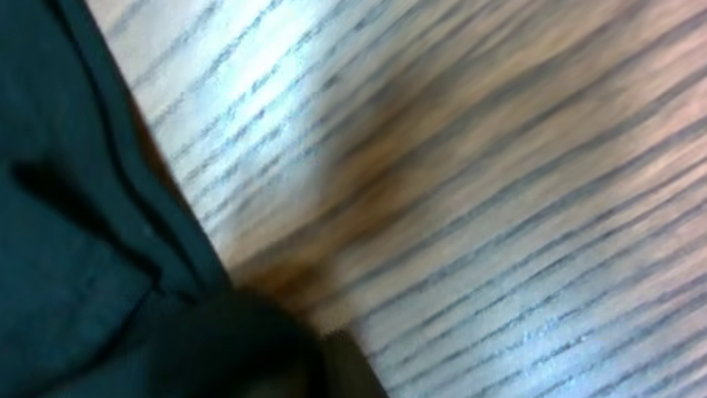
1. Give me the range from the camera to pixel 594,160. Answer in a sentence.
It's roughly 11.3 centimeters from the lens.
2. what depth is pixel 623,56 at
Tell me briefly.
Approximately 10.8 centimeters.
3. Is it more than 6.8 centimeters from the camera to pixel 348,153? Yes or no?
Yes
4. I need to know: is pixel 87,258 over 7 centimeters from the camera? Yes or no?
Yes
